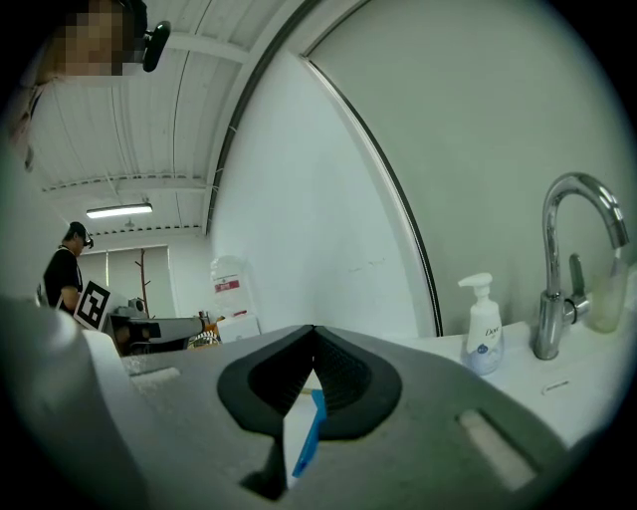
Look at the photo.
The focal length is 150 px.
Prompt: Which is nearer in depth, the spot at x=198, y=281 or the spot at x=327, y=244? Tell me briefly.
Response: The spot at x=327, y=244 is nearer.

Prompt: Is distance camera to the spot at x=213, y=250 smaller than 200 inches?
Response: Yes

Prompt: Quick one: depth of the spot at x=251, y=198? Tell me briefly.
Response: It's about 35.5 inches away.

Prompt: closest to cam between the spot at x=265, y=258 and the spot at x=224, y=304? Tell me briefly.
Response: The spot at x=265, y=258, by the look of it.

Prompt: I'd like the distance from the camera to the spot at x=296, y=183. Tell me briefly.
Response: It's 21.3 inches away.

